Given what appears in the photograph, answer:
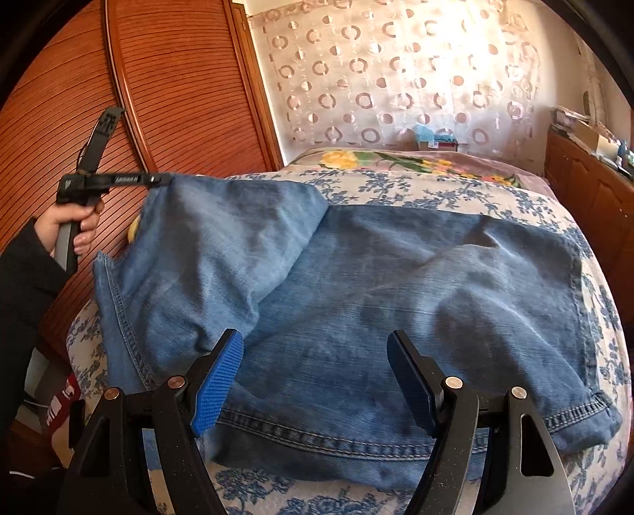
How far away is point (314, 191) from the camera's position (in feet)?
0.849

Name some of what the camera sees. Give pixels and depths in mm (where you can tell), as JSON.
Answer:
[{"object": "pants", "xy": [396, 301], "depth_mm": 166}, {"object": "bed", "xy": [456, 190], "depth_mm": 297}, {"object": "wooden slatted doors", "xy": [79, 99]}]

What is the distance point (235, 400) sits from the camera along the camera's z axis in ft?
0.419

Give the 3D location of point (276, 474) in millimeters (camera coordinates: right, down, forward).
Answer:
(-21, 115, 103)

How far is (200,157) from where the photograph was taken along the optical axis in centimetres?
90.2

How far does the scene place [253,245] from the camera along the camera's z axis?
0.206m

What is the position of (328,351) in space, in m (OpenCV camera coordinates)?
(0.010, 0.054, 0.159)

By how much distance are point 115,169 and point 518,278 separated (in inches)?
40.83

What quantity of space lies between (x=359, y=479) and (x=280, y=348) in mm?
103

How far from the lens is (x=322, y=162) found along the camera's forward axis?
122.0 centimetres

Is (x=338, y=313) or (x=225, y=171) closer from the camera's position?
(x=338, y=313)

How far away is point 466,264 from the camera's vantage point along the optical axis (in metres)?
0.169

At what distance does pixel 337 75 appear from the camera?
1.539 m

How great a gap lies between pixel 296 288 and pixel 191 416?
6.13 inches

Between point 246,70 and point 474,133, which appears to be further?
point 474,133

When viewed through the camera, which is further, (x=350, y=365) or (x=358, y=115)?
(x=358, y=115)

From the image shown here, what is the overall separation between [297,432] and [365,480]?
0.151 feet

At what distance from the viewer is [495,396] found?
0.064 meters
